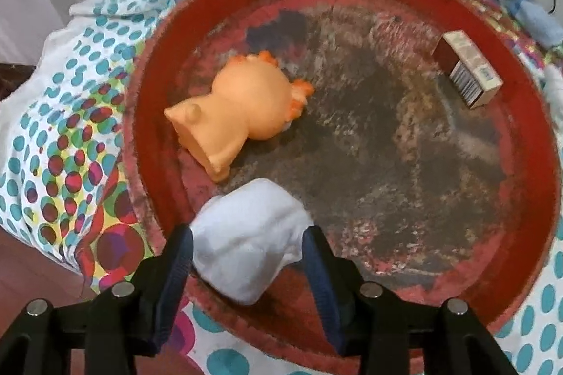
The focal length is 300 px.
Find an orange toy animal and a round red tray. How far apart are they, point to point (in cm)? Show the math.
Orange toy animal: pixel (252, 100), depth ≈ 16.2 cm
Round red tray: pixel (437, 194), depth ≈ 17.2 cm
Offset in the image plane ≈ 13.8 cm
Depth offset = 17.2 − 16.2 = 1.0 cm
Total distance = √(offset in the image plane² + depth offset²) = √(13.8² + 1.0²) = 13.8 cm
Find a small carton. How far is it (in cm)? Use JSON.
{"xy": [456, 53], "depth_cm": 19.0}
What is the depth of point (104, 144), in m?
0.308
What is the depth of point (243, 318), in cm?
11.9
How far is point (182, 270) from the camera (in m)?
0.094
